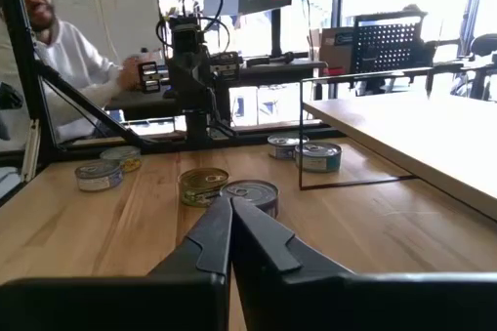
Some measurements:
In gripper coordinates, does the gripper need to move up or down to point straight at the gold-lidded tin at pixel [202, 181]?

The gripper should go down.

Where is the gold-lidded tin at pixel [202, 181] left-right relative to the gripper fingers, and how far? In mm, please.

About 14 mm to the left.

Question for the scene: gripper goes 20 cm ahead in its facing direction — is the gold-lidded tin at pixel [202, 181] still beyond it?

yes

